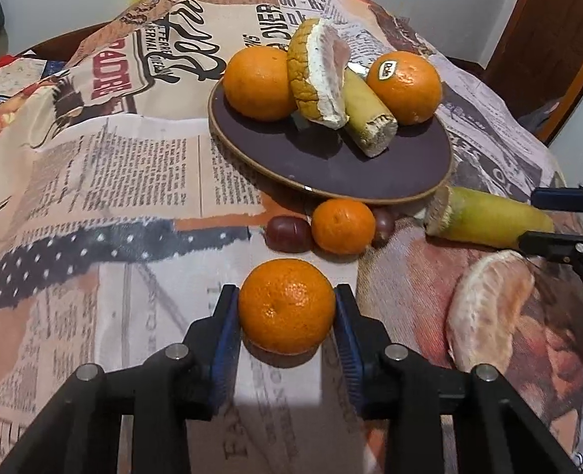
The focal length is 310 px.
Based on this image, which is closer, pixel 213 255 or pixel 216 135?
pixel 213 255

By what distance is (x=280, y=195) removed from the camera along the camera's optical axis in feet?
0.609

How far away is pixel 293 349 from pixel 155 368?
5.0 centimetres

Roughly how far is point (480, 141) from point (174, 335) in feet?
1.000

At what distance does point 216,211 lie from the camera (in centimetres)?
16.7

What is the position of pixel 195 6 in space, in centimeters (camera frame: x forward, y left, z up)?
(35.1, 14.5, 34.3)

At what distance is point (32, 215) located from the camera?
13.8 centimetres

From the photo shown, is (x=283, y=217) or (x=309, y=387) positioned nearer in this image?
(x=309, y=387)

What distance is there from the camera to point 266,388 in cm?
11.9

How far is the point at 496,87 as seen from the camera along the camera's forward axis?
5.608ft

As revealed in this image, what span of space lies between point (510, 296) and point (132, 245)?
207 mm

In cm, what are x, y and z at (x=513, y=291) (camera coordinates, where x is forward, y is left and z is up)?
(14.3, -12.8, -3.4)

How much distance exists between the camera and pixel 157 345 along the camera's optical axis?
0.121 metres

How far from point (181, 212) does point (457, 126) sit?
0.881ft

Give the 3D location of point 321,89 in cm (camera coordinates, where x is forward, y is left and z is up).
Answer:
(17.5, -1.9, 9.1)

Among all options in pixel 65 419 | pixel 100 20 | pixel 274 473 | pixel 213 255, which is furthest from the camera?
pixel 100 20

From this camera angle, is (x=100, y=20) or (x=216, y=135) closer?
(x=216, y=135)

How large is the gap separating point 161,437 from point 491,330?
0.148m

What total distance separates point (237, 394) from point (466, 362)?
0.106m

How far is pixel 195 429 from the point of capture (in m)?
0.103

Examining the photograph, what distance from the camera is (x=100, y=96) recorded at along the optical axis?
0.204 meters

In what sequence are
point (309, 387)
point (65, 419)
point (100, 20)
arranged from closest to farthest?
point (65, 419) < point (309, 387) < point (100, 20)

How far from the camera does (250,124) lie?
209 millimetres
